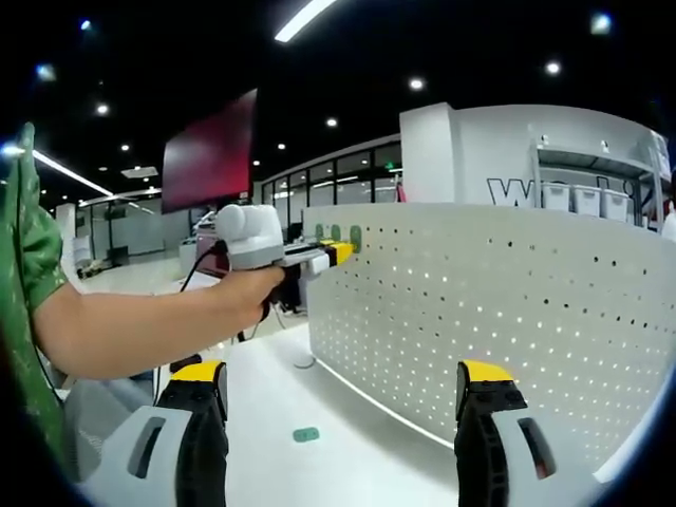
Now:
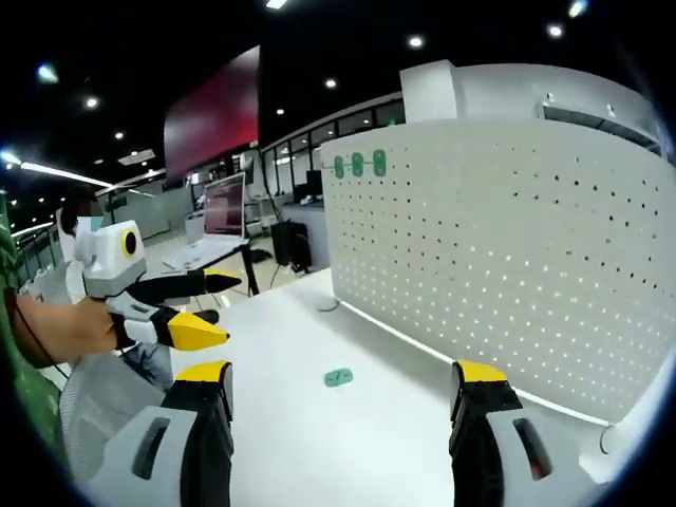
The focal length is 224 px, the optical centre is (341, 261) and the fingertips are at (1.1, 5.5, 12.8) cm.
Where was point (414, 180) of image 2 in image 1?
[392, 260]
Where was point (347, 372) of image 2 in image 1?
[315, 431]
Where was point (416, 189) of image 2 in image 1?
[395, 268]
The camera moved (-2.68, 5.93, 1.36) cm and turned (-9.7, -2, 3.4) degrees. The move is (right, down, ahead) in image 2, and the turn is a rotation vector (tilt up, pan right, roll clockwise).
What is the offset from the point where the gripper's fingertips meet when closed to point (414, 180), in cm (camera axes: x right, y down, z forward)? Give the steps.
In image 1: (392, 260)
Lens distortion: too large to triangulate
Depth by eye ≈ 28.7 cm
Right of the camera ≈ 10.2 cm
Down from the camera ≈ -11.4 cm
Offset = (right, down, depth) - fingertips = (10.2, -11.4, 28.7) - (1.1, 5.5, 12.8) = (9.1, -16.9, 15.9) cm
Would closing now pinch that exact spot? no
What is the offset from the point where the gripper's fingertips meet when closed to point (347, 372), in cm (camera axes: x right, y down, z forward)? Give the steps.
In image 1: (315, 431)
Lens distortion: too large to triangulate
Depth by eye ≈ 32.4 cm
Right of the camera ≈ 0.9 cm
Down from the camera ≈ 17.6 cm
Offset = (right, down, depth) - fingertips = (0.9, 17.6, 32.4) - (1.1, 5.5, 12.8) = (-0.2, 12.1, 19.6) cm
Would closing now pinch that exact spot? no
